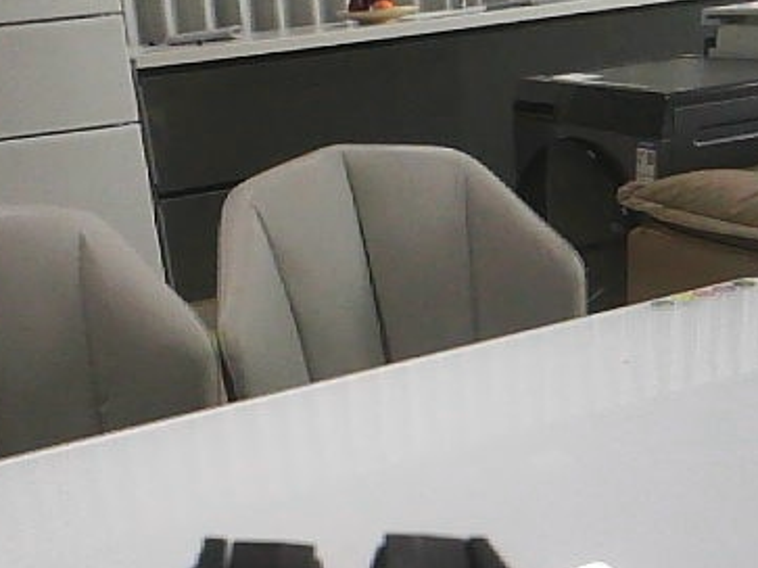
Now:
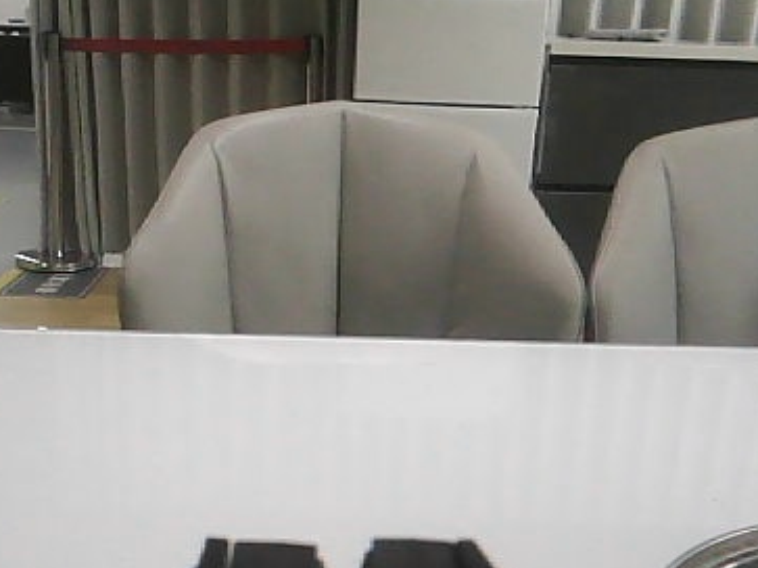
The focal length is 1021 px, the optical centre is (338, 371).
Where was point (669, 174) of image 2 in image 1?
[262, 217]
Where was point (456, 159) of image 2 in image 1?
[64, 243]
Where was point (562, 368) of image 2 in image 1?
[209, 433]
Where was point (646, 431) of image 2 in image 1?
[285, 488]
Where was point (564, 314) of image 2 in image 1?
[201, 365]
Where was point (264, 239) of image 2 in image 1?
out of view
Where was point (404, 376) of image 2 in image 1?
[62, 491]
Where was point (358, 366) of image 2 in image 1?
[15, 491]
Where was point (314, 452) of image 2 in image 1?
out of view
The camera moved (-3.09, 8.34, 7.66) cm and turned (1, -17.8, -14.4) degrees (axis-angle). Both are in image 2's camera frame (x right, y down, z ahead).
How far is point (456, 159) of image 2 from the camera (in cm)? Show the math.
Match in image 1: (64, 243)
Lens distortion: small
With the camera's turn undone = (64, 243) rotated by (-1, 17.8, 14.4) degrees = (421, 241)
Shift in y = 241 − 159 = 82 px
Pixels from centre = 241 − 371 = -130 px
Depth = (focal length × move down − pixels from centre × move ahead) / shift = (1021 × 8.34 − (-130) × 7.66) / 82 = (8515.14 − (-995.8)) / 82 = 9510.94 / 82 = 116.0 cm
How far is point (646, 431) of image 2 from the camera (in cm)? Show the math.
Match in image 1: (285, 488)
Lens distortion: small
With the camera's turn undone = (285, 488) rotated by (-1, 17.8, 14.4) degrees = (574, 533)
Shift in y = 533 − 431 = 102 px
Pixels from centre = 533 − 371 = 162 px
Depth = (focal length × move down − pixels from centre × move ahead) / shift = (1021 × 8.34 − 162 × 7.66) / 102 = (8515.14 − 1240.92) / 102 = 7274.22 / 102 = 71.3 cm
